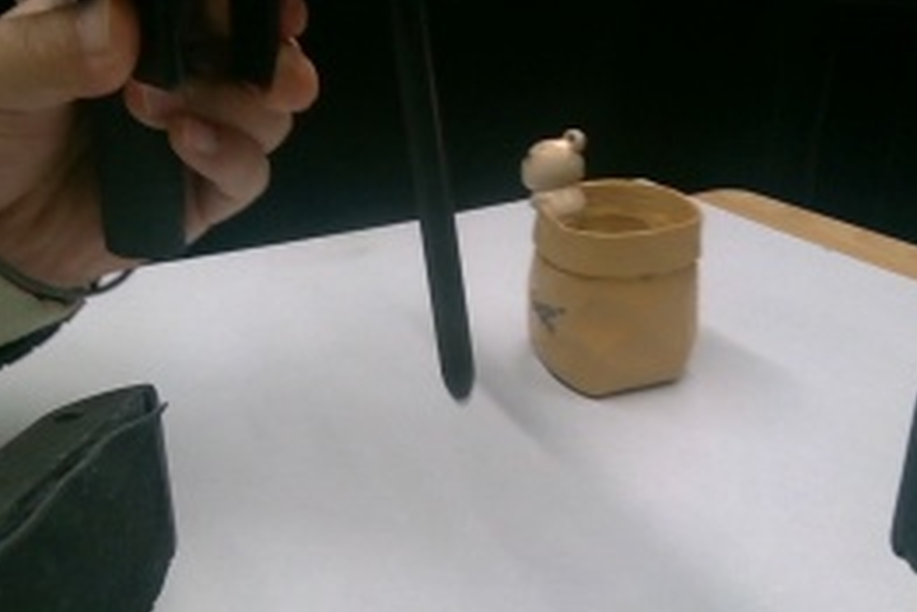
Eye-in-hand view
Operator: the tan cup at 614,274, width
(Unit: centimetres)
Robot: Approximately 7.0 centimetres.
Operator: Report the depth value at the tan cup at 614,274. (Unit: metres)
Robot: Approximately 0.307 metres.
